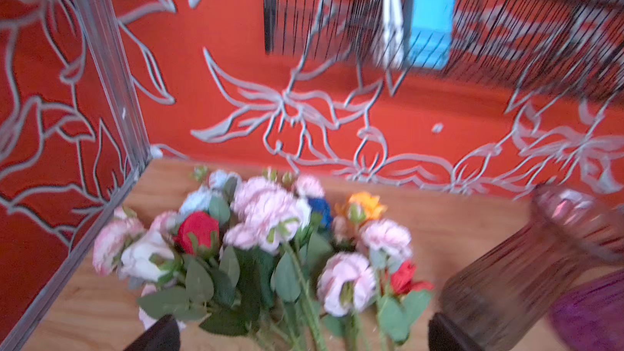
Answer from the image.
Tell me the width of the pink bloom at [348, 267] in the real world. around 7.7 centimetres
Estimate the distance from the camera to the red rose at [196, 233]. around 33.2 centimetres
